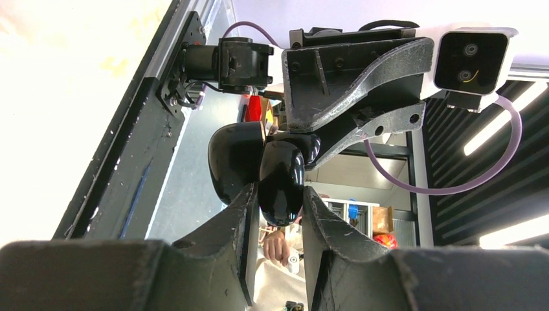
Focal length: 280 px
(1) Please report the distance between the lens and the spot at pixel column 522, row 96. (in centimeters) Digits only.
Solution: 250.1
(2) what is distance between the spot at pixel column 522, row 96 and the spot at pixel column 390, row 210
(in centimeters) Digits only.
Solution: 197.1
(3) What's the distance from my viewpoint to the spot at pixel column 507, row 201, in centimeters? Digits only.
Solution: 259.5
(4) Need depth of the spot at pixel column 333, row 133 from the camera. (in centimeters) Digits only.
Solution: 16.3
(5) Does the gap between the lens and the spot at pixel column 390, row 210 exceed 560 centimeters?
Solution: No
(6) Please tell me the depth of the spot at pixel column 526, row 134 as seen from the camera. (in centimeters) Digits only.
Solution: 244.7
